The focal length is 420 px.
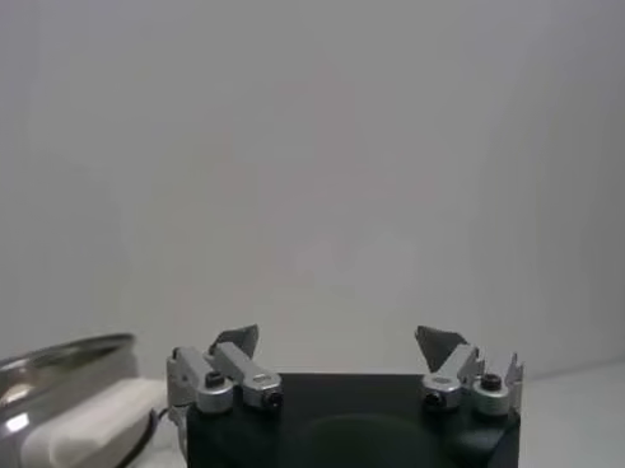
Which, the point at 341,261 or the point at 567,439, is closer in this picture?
the point at 567,439

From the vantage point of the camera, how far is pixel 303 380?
159 mm

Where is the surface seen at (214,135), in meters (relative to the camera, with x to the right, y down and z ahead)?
(-0.119, -0.119, 0.514)

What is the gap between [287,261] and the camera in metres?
0.54

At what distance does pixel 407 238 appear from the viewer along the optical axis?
552 millimetres

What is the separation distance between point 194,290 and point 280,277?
110 millimetres

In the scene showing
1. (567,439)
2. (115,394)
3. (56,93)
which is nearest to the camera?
(115,394)

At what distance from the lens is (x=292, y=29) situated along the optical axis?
0.50 metres

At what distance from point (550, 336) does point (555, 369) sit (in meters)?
0.04

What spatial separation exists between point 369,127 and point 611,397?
0.42m

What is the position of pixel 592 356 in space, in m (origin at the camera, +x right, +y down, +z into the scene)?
(0.367, 0.161, 0.541)

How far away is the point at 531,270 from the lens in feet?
1.80

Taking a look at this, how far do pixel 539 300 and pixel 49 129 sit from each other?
2.123 feet

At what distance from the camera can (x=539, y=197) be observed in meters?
0.55

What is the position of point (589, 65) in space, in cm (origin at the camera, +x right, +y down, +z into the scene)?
(35.5, -21.6, 53.3)

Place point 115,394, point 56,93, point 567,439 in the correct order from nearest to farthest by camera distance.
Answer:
point 115,394
point 567,439
point 56,93

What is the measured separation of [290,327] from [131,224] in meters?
0.24

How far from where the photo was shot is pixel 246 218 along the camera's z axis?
1.732ft

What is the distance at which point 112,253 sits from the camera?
0.52m

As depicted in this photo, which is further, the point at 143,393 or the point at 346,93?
the point at 346,93

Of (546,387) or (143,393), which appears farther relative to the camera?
(546,387)

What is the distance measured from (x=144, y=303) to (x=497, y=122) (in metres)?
0.51

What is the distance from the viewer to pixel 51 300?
524mm
